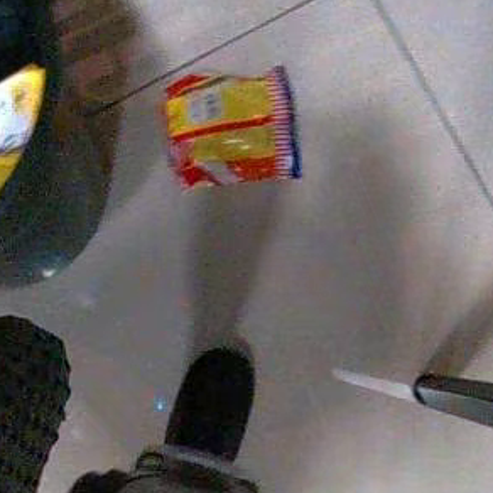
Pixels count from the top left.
the snack packet near (227, 124) span across: 4.4 inches
the snack packet near (227, 124) depth (from camera): 23.3 inches
